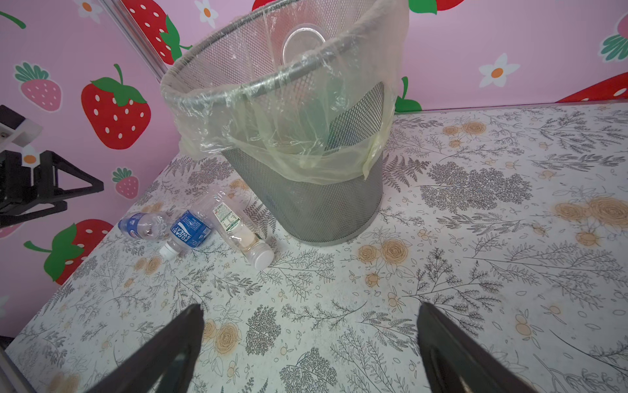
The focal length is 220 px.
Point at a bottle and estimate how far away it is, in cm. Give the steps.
Pixel: (140, 225)
Opposite edges: (143, 213), (143, 239)
Size in pixels = 239 - 213 = 26 px
Actual size ~ 5.6 cm
Depth = focal length * actual size / size in pixels = 220 * 5.6 / 26 = 47.4 cm
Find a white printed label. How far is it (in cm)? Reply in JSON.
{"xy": [227, 217], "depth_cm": 41.3}
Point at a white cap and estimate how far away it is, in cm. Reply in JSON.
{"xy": [260, 257], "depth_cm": 36.0}
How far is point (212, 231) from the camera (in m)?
0.49
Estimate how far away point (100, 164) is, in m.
0.63
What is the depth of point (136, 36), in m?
0.66
